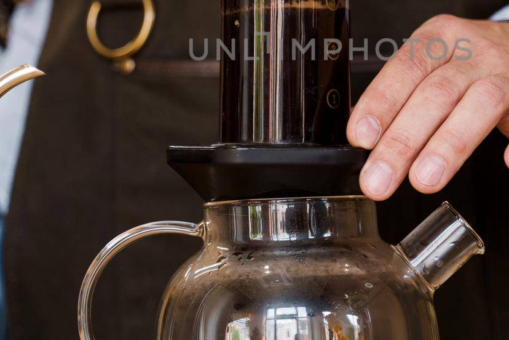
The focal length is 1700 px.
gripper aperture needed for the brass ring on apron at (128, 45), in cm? 4.3cm.
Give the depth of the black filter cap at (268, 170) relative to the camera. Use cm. 83.1cm.
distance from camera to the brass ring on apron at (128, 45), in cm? 113.4cm.
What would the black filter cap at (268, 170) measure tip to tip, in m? 0.094m.
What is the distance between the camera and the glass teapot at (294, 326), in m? 0.812m.
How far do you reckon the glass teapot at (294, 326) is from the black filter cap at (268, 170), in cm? 7.6cm.
